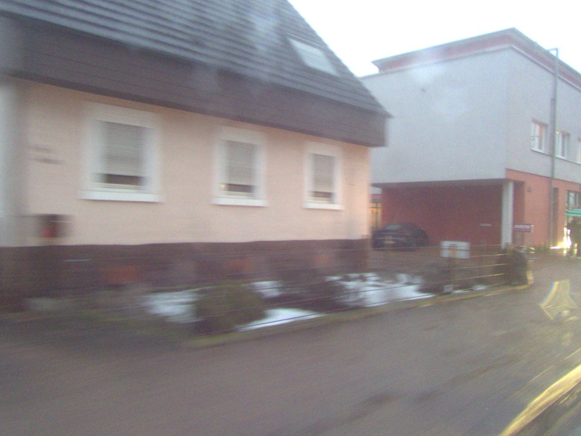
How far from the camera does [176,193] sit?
803 centimetres

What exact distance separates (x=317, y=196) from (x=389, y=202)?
44.4 feet

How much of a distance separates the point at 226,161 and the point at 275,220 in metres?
1.81

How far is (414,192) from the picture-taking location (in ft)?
74.1

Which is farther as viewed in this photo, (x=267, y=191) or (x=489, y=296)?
(x=267, y=191)

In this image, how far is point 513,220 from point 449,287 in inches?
462

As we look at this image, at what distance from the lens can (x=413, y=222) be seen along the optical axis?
64.8ft

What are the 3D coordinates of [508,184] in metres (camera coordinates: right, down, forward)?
(9.15, -1.34, 17.80)

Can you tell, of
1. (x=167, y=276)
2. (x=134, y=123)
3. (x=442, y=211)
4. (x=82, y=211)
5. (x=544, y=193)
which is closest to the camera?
(x=82, y=211)

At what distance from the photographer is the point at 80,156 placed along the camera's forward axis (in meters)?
6.89

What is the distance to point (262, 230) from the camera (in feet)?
30.7

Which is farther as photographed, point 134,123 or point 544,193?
point 544,193

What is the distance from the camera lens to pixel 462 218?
69.4 ft

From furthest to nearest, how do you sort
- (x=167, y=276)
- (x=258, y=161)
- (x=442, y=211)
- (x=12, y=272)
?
1. (x=442, y=211)
2. (x=258, y=161)
3. (x=167, y=276)
4. (x=12, y=272)

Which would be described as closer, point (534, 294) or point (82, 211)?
point (82, 211)

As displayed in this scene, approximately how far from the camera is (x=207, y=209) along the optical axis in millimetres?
8476

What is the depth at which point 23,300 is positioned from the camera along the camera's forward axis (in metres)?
6.29

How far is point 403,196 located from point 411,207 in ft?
2.37

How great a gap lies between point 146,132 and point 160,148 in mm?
364

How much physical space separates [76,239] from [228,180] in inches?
127

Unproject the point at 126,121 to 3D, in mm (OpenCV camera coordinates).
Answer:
(-2997, -1679, 7403)

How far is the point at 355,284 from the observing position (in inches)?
323

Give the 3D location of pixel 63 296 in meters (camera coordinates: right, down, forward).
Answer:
(-3.70, 1.23, 6.54)
